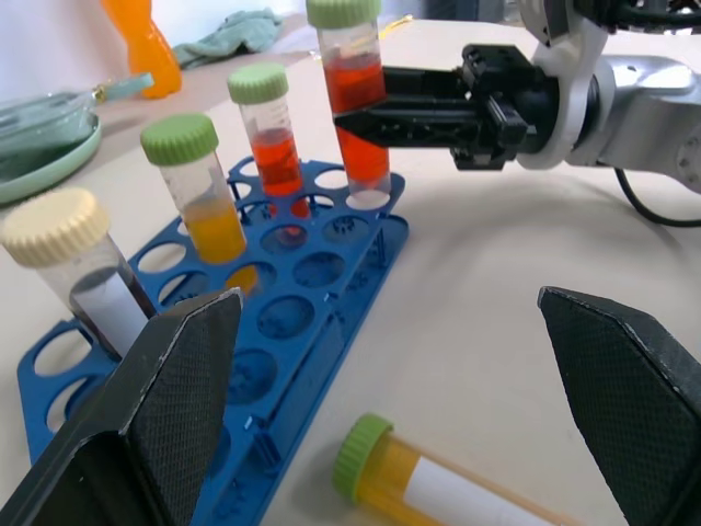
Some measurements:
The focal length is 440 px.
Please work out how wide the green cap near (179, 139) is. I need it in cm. ~3 cm
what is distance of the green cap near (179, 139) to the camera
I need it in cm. ~20 cm
